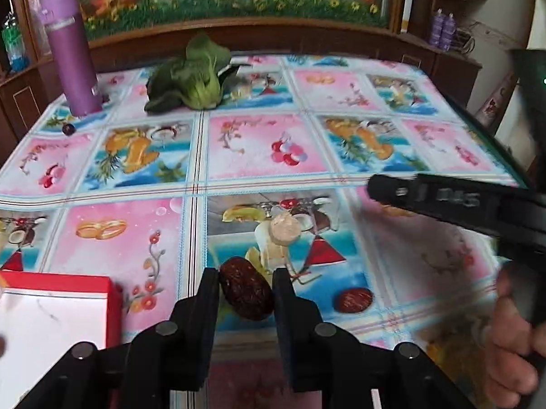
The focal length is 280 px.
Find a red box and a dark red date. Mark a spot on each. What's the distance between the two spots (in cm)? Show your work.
Red box: at (21, 287), depth ~ 16.6 cm
Dark red date: at (247, 292), depth ~ 11.1 cm
Gap in the image plane ~ 18.6 cm
Depth gap = 16.6 - 11.1 = 5.5 cm
Distance = sqrt(gap in the image plane**2 + depth gap**2) = sqrt(18.6**2 + 5.5**2) = 19.4 cm
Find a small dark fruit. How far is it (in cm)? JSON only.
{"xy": [69, 130], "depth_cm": 34.3}
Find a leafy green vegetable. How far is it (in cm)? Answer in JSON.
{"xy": [192, 82], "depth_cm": 32.8}
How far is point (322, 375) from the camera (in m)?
0.07
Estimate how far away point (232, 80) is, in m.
0.44
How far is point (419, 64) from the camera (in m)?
1.07
